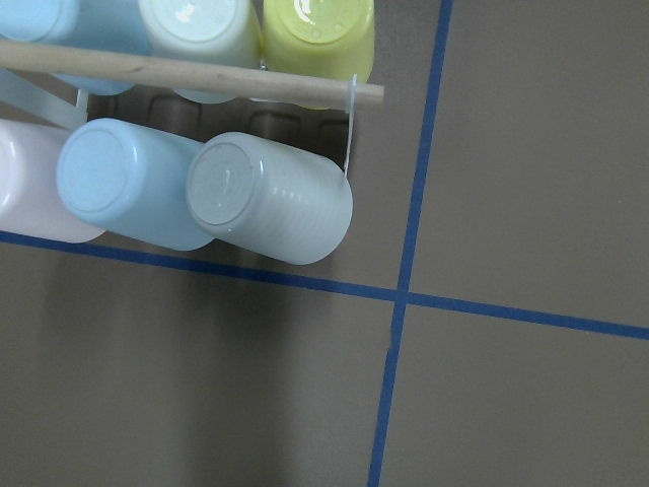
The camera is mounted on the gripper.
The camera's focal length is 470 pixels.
Question: Is the spot at (219, 15) located more distant from the camera compared to the spot at (49, 349)?
Answer: no

Question: Could you estimate how far the spot at (409, 92) is from the camera?
Answer: 0.402 m

Question: Depth to the spot at (318, 391), please.
Answer: 0.398 m

